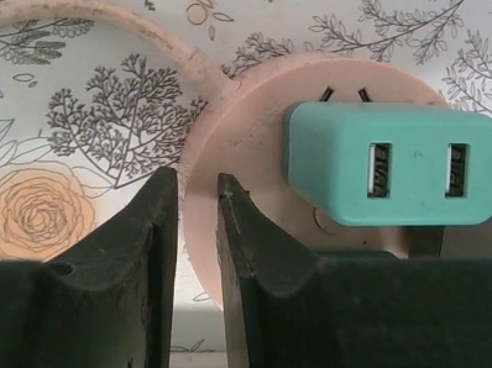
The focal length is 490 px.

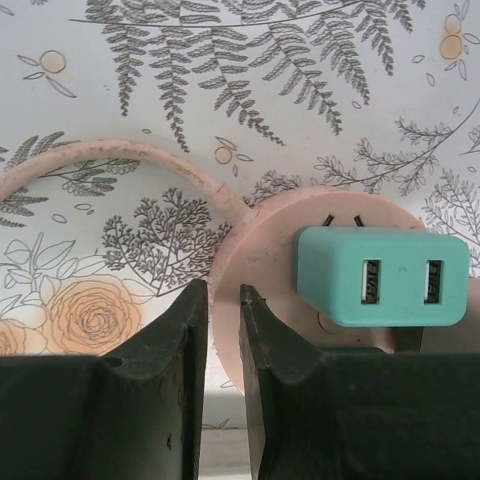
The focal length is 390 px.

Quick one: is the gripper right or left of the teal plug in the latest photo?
Left.
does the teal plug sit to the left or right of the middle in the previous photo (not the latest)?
Right.
